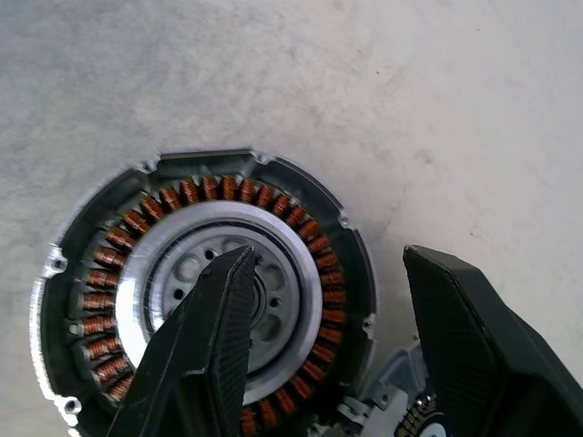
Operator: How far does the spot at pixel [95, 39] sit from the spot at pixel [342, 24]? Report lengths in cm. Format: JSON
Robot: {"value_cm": 11}
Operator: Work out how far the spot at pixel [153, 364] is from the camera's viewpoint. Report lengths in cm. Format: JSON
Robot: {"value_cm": 6}
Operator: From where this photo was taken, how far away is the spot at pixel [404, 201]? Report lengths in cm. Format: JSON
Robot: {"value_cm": 16}
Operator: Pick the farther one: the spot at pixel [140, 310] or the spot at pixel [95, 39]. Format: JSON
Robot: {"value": "spot at pixel [95, 39]"}
